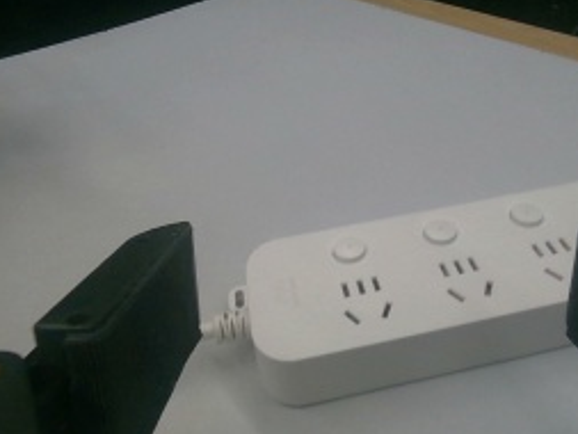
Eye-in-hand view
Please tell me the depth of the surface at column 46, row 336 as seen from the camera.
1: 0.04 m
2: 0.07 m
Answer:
2
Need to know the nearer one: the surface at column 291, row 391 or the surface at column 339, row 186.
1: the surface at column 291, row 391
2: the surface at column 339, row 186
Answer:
1
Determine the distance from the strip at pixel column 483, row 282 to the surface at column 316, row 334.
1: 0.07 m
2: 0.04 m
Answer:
1
